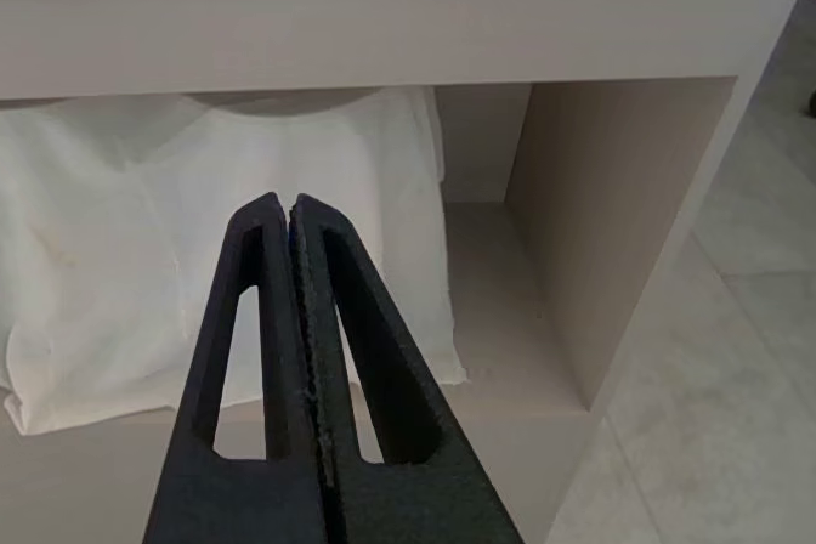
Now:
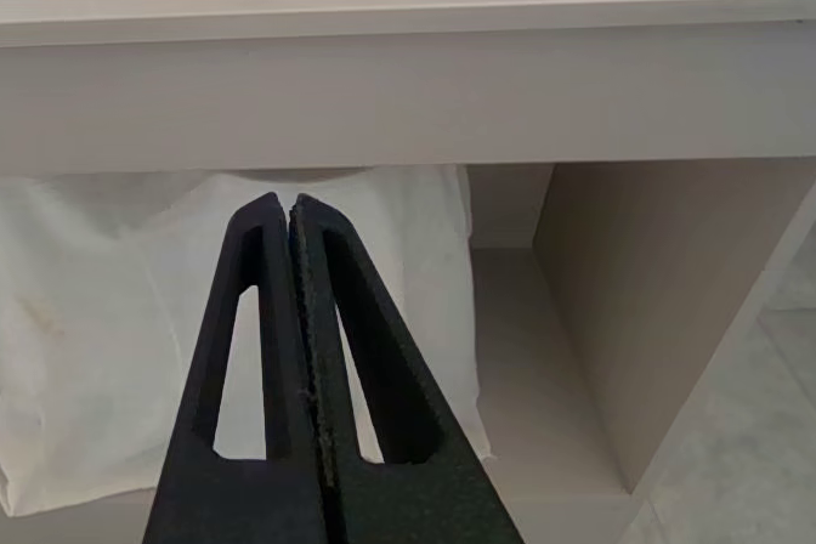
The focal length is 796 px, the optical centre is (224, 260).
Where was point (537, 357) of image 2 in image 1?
[507, 296]
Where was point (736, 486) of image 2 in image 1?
[702, 433]
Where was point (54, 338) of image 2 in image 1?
[64, 268]
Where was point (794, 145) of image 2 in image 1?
[710, 66]
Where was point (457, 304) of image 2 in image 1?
[430, 236]
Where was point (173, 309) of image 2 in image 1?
[172, 239]
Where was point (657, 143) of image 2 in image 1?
[591, 65]
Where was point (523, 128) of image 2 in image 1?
[475, 50]
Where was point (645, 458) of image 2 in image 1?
[602, 376]
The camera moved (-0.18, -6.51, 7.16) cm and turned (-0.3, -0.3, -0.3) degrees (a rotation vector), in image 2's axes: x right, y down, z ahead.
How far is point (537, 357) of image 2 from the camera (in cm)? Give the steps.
Match in image 1: (507, 296)
Lens distortion: small
Without the rotation = (507, 296) rotated by (0.3, 0.3, 0.3) degrees = (511, 293)
Disparity in y = 293 − 357 = -64 px
Pixels from centre = 293 − 260 = 33 px
Depth = (focal length × move down − pixels from centre × move ahead) ÷ disparity = (796 × (-6.51) − 33 × 7.16) ÷ (-64) = (-5181.96 − 236.28) ÷ (-64) = -5418.24 ÷ (-64) = 84.7 cm
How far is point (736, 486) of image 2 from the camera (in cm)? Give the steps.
Match in image 1: (702, 433)
Lens distortion: small
Without the rotation = (702, 433) rotated by (0.3, 0.3, 0.3) degrees = (706, 432)
Disparity in y = 432 − 486 = -54 px
Pixels from centre = 432 − 260 = 172 px
Depth = (focal length × move down − pixels from centre × move ahead) ÷ disparity = (796 × (-6.51) − 172 × 7.16) ÷ (-54) = (-5181.96 − 1231.52) ÷ (-54) = -6413.48 ÷ (-54) = 118.8 cm
